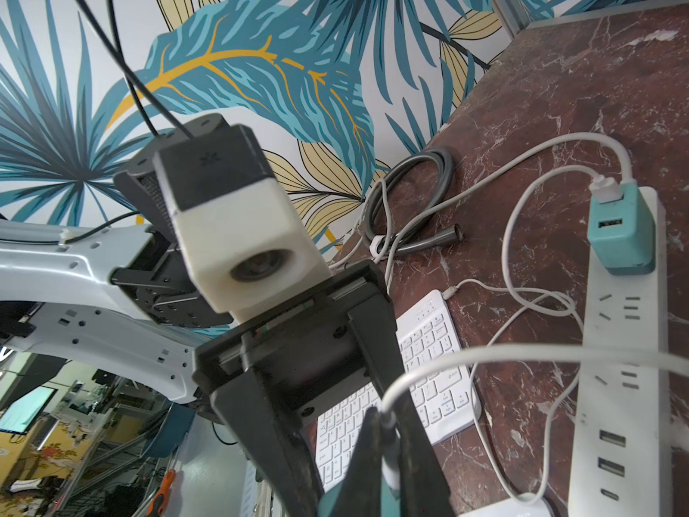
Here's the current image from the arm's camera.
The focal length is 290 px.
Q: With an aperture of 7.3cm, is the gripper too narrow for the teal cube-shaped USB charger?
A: Nope
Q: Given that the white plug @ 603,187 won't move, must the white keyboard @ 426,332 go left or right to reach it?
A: Right
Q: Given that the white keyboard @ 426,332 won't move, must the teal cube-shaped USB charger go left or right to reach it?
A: Left
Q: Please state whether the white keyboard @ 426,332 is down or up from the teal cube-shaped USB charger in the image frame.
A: Down
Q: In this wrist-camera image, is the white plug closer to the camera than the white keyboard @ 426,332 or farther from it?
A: Closer
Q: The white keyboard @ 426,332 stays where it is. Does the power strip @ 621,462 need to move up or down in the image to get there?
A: Up
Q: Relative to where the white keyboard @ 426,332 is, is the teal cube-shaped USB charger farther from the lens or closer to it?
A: Closer
